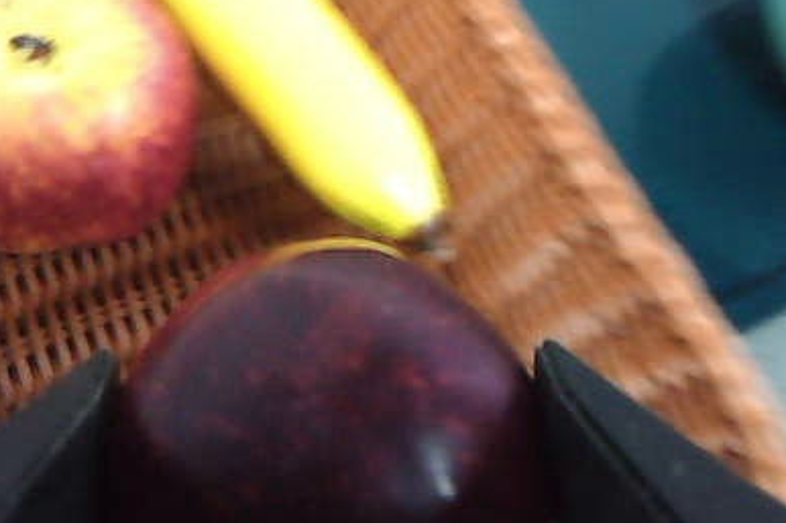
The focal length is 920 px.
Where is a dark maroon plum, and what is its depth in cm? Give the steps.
Position in the image: (326, 446)
Endpoints: (115, 440), (538, 440)
Apparent size = 538 - 115 = 423 px
Real size ≈ 4.8 cm
Depth = focal length * real size / apparent size = 920 * 4.8 / 423 = 10.4 cm
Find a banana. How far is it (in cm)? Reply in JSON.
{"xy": [300, 70], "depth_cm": 24.1}
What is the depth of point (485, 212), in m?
0.25
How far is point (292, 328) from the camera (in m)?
0.10
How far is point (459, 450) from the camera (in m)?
0.10
